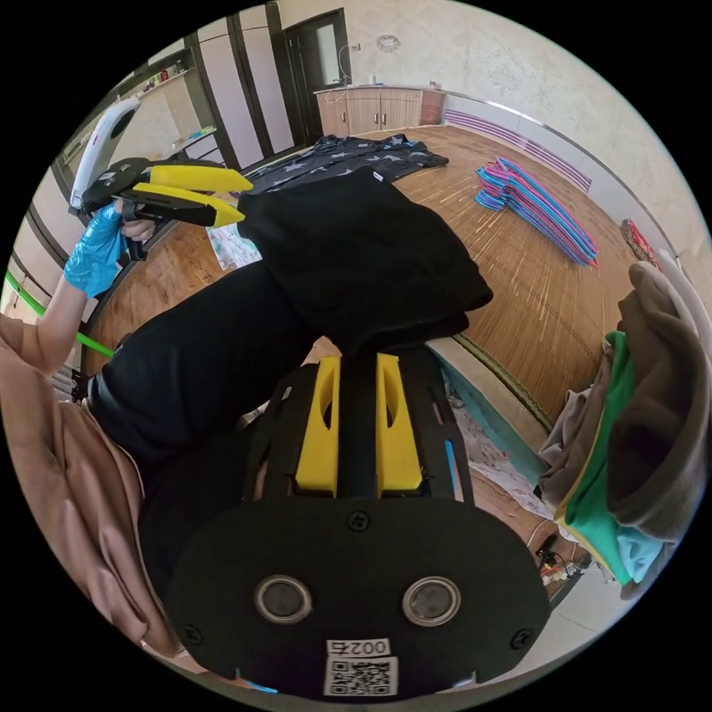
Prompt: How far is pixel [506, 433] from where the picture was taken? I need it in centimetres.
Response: Around 24.1cm.

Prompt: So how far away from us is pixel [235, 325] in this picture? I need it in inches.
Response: Around 9.8in.

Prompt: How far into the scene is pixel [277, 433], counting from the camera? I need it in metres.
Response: Around 0.072m.

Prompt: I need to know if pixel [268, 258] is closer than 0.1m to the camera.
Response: No.

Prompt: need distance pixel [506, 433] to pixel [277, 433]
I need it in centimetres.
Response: Around 30.6cm.

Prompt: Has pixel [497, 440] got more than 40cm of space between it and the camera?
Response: No.

